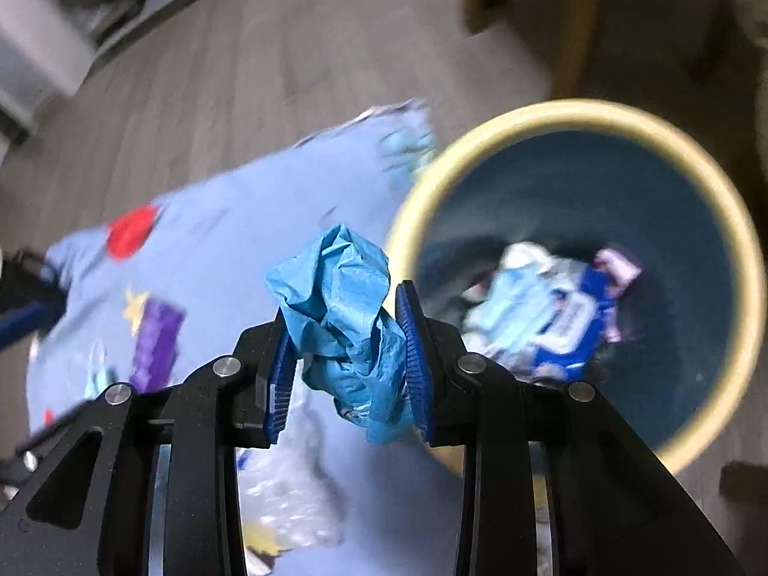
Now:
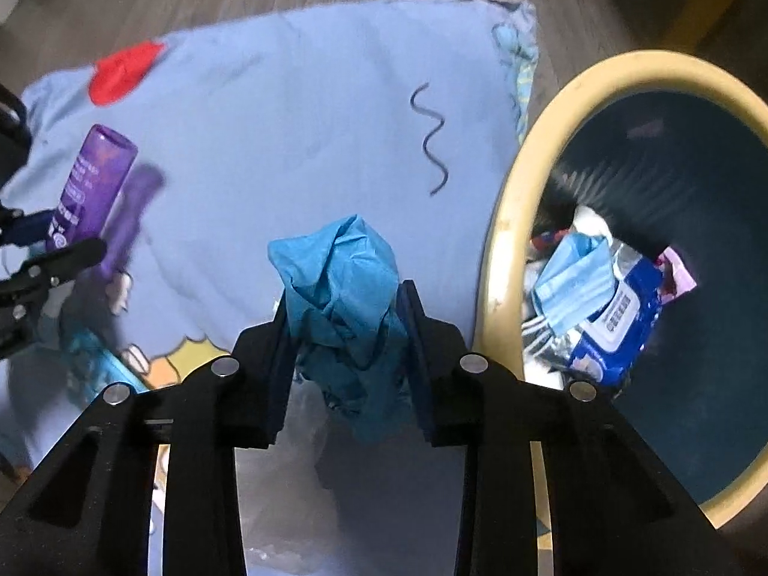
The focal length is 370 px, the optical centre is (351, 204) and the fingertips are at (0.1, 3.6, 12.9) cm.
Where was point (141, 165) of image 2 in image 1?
[164, 305]
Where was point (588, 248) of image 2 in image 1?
[516, 277]
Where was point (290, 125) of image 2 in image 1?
[255, 256]
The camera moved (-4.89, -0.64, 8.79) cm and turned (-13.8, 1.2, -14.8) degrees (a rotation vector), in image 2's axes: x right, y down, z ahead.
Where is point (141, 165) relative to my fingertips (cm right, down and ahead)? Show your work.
Same point in image 1: (164, 305)
Lens distortion: too large to triangulate
Depth ≈ 21.8 cm
Right of the camera ≈ -14.0 cm
Down from the camera ≈ -2.6 cm
Offset = (right, down, depth) − fingertips = (-14.0, -2.6, 21.8) − (0.1, 3.6, 12.9) = (-14.1, -6.2, 8.9) cm
Would the fingertips close on that exact spot? no
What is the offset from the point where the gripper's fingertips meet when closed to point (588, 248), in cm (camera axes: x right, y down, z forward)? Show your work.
Same point in image 1: (516, 277)
Lens distortion: too large to triangulate
Depth ≈ 25.9 cm
Right of the camera ≈ 19.6 cm
Down from the camera ≈ 3.6 cm
Offset = (right, down, depth) − fingertips = (19.6, 3.6, 25.9) − (0.1, 3.6, 12.9) = (19.5, 0.0, 13.0) cm
Would the fingertips close on that exact spot? no
